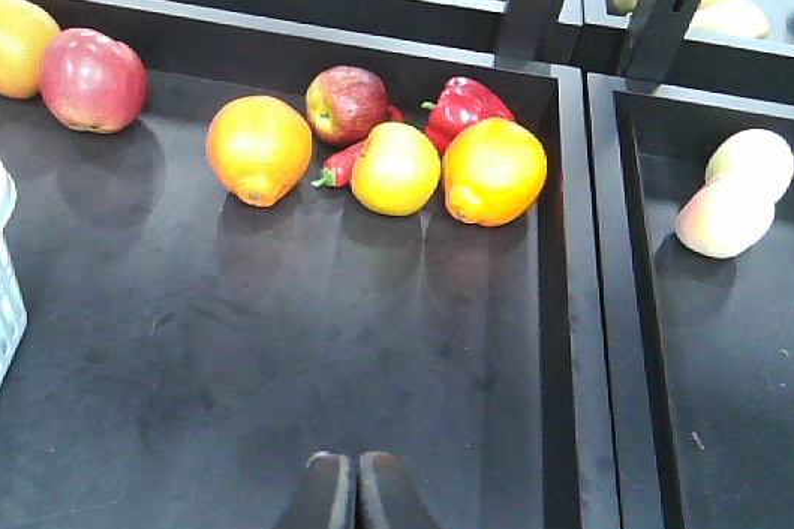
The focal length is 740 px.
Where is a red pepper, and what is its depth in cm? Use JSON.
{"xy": [468, 101], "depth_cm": 71.0}
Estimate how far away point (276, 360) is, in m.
0.584
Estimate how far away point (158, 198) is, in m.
0.684
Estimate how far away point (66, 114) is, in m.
0.682
